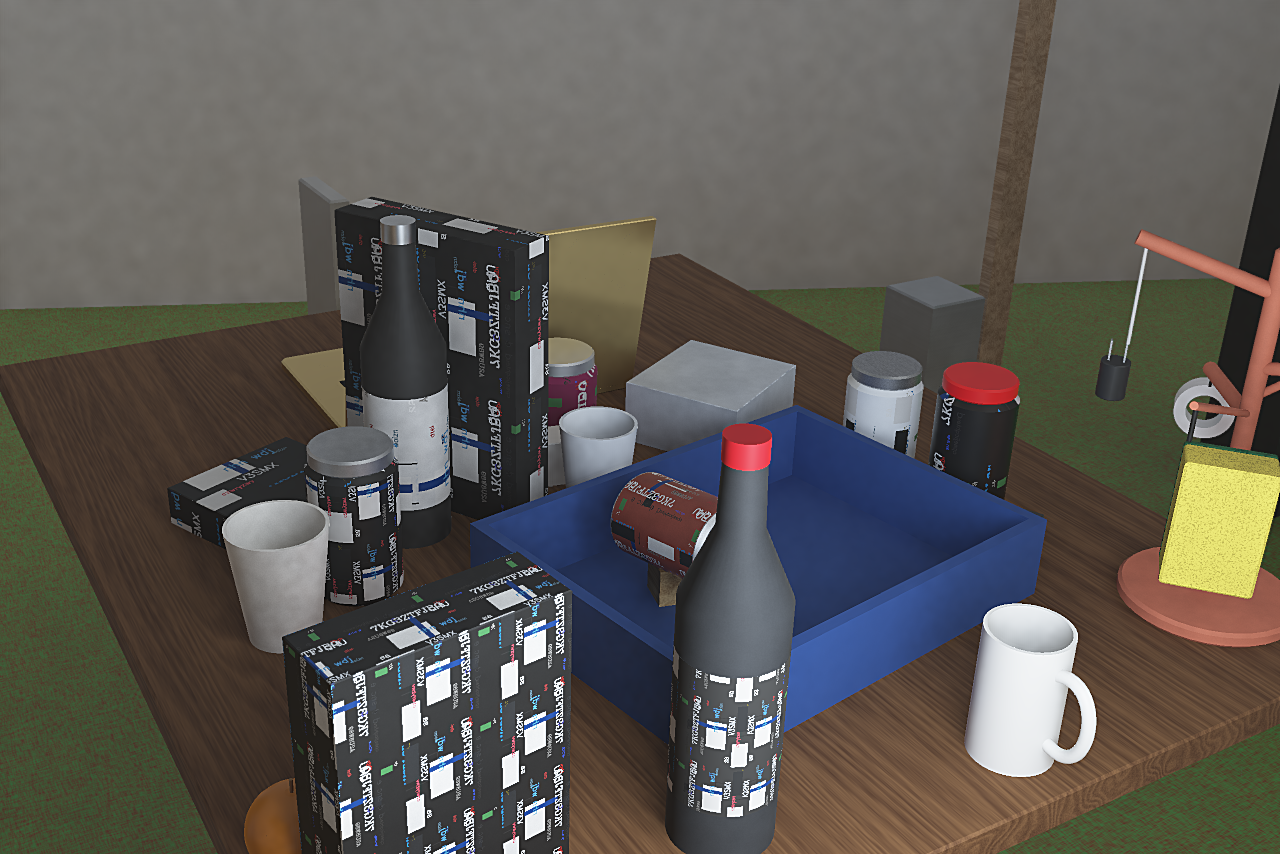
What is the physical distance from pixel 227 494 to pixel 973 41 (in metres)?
3.002

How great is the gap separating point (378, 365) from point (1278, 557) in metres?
2.125

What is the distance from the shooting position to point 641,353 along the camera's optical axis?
175.6 cm

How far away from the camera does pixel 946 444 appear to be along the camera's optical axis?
1345mm

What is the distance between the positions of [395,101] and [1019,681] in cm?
295.3

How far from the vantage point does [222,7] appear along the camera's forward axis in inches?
137.17

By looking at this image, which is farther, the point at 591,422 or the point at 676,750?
the point at 591,422

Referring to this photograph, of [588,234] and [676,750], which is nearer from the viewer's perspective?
[676,750]

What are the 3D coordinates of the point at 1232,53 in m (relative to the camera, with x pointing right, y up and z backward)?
(1.630, 1.027, -3.946)

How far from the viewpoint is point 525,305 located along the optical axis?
4.151 ft

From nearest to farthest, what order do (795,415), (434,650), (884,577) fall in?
(434,650)
(884,577)
(795,415)

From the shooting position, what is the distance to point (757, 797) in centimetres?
94.3

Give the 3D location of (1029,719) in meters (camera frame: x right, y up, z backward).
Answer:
(0.279, -0.210, -1.029)

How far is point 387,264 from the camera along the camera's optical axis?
1226 mm

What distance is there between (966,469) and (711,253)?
2.670 meters

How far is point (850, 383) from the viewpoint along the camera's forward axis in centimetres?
142.7

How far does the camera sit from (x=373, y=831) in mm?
836
